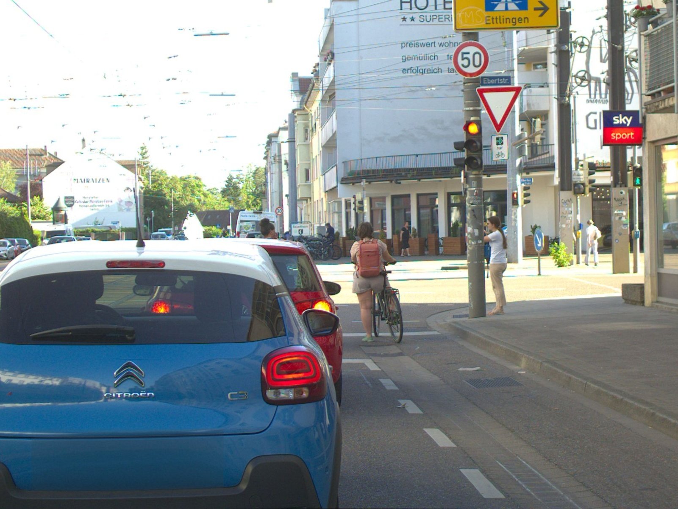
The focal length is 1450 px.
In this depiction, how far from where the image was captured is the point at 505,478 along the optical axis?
919 centimetres

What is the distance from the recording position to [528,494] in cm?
866

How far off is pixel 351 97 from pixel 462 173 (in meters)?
10.2

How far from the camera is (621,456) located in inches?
384

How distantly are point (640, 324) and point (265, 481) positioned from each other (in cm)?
1454

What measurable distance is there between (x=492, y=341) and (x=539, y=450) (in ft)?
28.5

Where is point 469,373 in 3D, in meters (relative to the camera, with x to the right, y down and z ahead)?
(1.42, 1.29, 15.87)

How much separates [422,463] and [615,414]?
276cm

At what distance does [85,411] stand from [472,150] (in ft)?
228

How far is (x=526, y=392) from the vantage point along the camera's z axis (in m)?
13.7

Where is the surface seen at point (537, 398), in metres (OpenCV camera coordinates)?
(1.81, 1.30, 13.23)

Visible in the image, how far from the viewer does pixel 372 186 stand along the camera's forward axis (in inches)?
2919

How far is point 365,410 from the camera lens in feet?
41.0

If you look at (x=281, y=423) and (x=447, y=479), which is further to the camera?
(x=447, y=479)

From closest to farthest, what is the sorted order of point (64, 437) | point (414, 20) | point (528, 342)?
point (64, 437) → point (528, 342) → point (414, 20)

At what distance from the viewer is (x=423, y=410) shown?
41.3ft

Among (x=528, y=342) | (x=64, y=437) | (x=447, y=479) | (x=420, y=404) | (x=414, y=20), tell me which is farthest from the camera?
(x=414, y=20)

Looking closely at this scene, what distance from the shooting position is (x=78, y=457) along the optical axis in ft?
18.1

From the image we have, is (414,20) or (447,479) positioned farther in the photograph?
(414,20)

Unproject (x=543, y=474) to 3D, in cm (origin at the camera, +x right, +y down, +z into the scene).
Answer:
(132, 142, 941)

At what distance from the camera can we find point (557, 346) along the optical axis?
55.7 feet

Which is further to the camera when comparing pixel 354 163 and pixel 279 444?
pixel 354 163

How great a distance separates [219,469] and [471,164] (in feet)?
227
